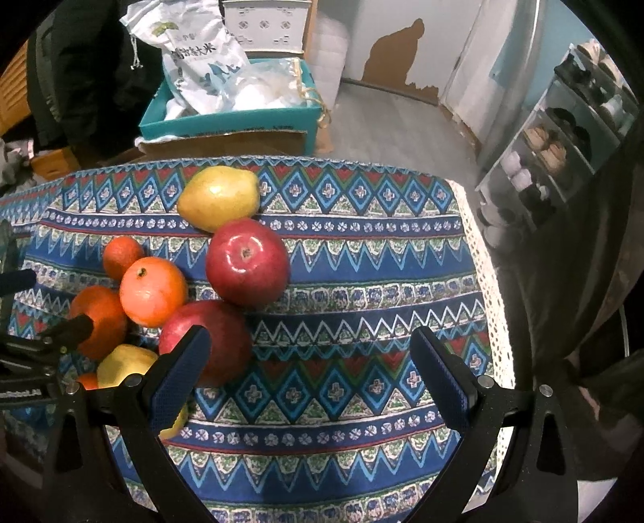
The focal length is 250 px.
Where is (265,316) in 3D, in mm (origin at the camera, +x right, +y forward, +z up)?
(-42, 217, -51)

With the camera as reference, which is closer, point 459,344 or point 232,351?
point 232,351

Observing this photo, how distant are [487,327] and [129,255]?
0.360m

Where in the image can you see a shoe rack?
(564,133)

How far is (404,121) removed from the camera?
3.647 feet

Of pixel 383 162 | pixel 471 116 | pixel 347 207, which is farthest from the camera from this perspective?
pixel 471 116

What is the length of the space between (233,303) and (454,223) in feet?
0.845

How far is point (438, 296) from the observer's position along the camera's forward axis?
0.751ft

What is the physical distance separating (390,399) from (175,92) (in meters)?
0.613

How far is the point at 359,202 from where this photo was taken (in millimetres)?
270

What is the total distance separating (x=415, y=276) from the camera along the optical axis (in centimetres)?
24.3

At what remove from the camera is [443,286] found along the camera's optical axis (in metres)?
0.234

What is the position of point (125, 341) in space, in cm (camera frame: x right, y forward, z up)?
(-17.8, 18.0, -7.8)

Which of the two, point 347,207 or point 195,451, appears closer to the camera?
point 195,451

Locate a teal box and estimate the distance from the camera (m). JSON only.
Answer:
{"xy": [226, 121], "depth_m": 0.371}

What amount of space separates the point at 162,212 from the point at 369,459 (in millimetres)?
325

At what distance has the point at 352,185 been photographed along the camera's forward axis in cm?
27.1

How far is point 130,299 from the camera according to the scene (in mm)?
157

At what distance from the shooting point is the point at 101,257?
0.678ft
